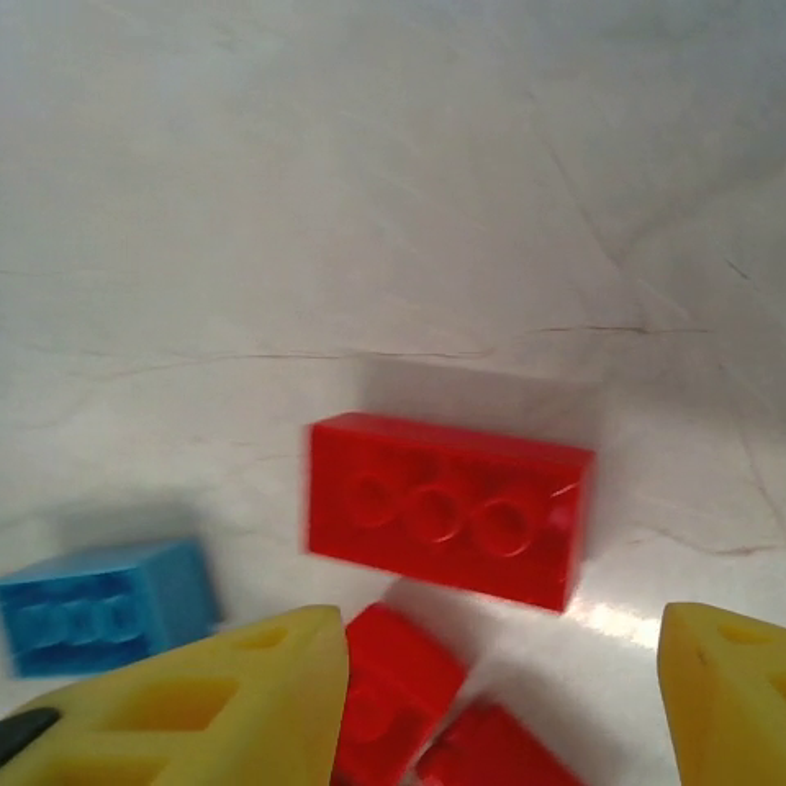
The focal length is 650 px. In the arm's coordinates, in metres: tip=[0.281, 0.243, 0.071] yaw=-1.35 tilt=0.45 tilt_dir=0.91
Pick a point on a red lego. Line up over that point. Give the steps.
Red lego: at (459, 508)
Spot straight below the gripper: (559, 542)
Gap right in the image: about -0.022 m
Gap up in the image: about 0.005 m
Image right, in the arm's axes = (cos(yaw), sin(yaw)) = (cos(-1.35), sin(-1.35)) = (0.219, -0.976)
Image up, in the arm's axes = (-sin(yaw), cos(yaw)) = (0.976, 0.219)
Move = gap right * image right + gap up * image up = -0.022 * (0.219, -0.976) + 0.005 * (0.976, 0.219) = (0.000, 0.023) m
New position = tip + move = (0.281, 0.243) + (0.000, 0.023) = (0.281, 0.266) m
Distance to move = sqrt(0.000^2 + 0.023^2) = 0.023 m
Lined up to begin with (within 0.02 m)? 0.023 >= 0.02, so no
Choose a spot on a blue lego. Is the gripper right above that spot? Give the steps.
Blue lego: at (89, 613)
Spot straight below the gripper: (559, 542)
Gap right in the image: about -0.136 m
Gap up in the image: about -0.035 m
Image right, in the arm's axes = (cos(yaw), sin(yaw)) = (cos(-1.35), sin(-1.35)) = (0.219, -0.976)
Image up, in the arm's axes = (-sin(yaw), cos(yaw)) = (0.976, 0.219)
Move = gap right * image right + gap up * image up = -0.136 * (0.219, -0.976) + (-0.035) * (0.976, 0.219) = (-0.064, 0.125) m
New position = tip + move = (0.281, 0.243) + (-0.064, 0.125) = (0.217, 0.368) m
Distance to move = sqrt((-0.064)^2 + 0.125^2) = 0.140 m
Lined up (within 0.02 m)? 0.140 >= 0.02, so no
